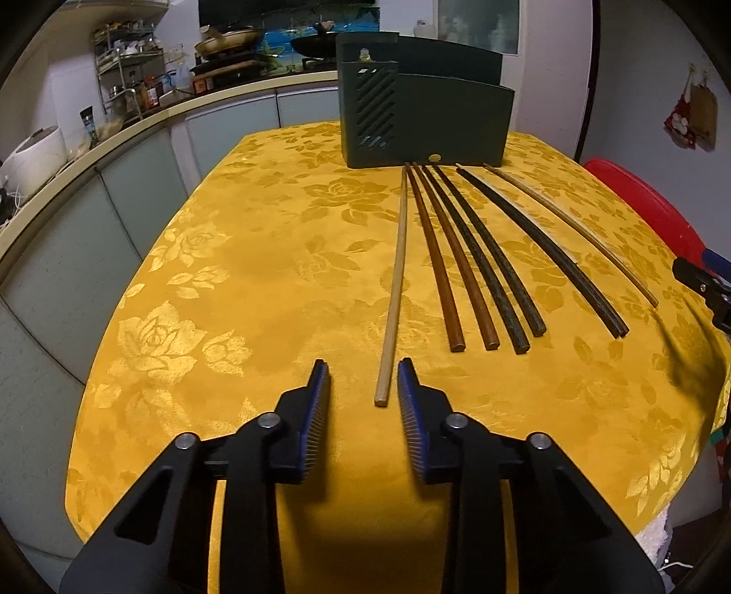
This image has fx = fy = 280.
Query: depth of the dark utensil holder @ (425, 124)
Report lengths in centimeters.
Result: 26.3 centimeters
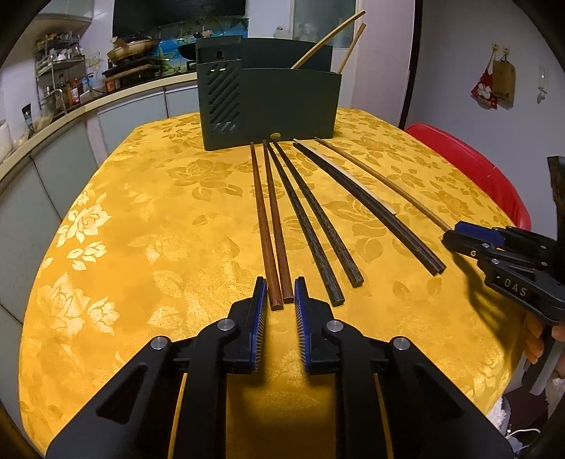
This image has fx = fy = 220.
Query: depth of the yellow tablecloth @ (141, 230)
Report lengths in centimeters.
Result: 16.2 centimeters
